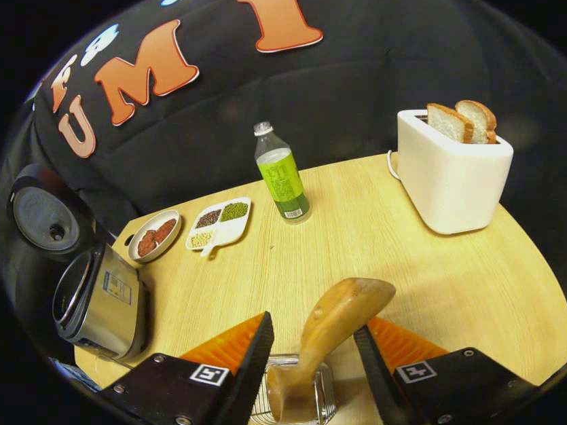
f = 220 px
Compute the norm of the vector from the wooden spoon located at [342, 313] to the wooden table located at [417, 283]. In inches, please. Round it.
7 in
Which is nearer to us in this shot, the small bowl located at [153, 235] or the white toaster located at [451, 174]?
the white toaster
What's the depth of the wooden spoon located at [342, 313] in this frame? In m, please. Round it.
0.11 m
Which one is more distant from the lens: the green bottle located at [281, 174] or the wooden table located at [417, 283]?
the green bottle
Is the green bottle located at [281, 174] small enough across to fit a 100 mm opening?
yes
